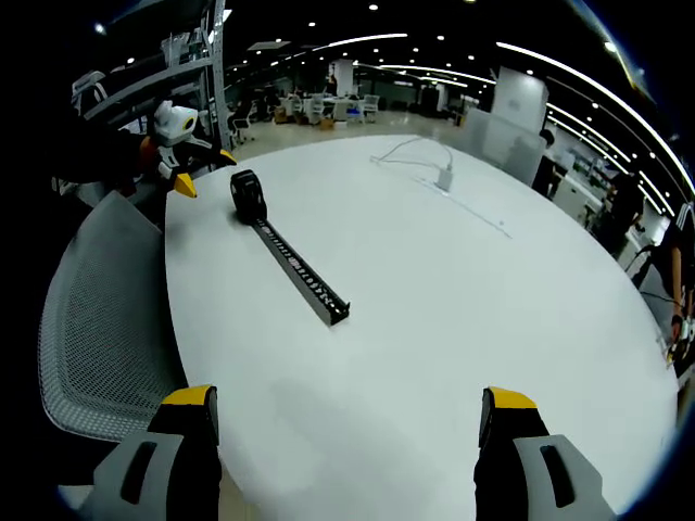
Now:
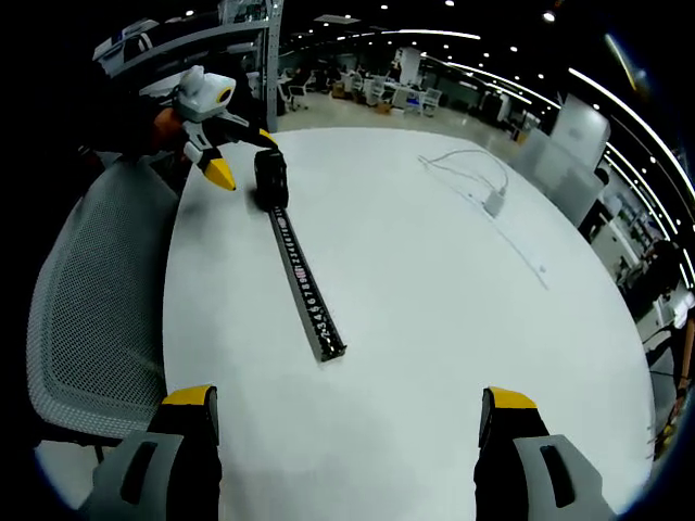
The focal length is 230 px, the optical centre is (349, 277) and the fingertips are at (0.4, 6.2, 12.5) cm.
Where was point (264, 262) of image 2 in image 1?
[258, 267]
